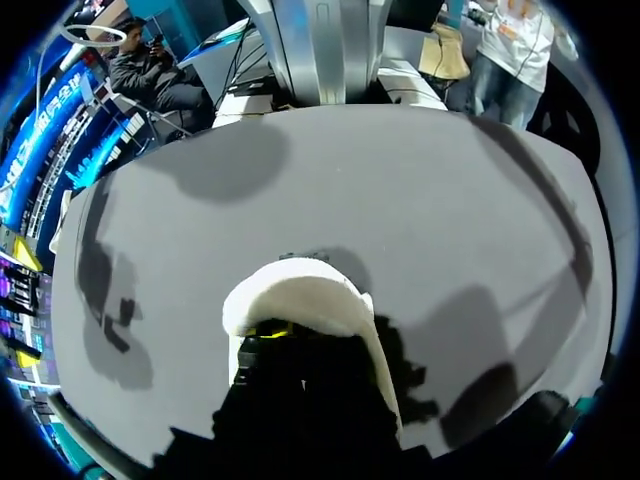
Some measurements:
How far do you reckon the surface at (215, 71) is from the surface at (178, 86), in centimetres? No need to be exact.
40 centimetres
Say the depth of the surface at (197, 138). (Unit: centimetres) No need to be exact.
27 centimetres
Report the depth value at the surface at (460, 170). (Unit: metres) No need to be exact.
0.20 metres
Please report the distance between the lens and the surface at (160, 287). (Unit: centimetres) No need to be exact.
19 centimetres
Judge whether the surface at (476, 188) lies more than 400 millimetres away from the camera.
no
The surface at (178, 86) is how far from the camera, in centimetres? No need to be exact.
81 centimetres
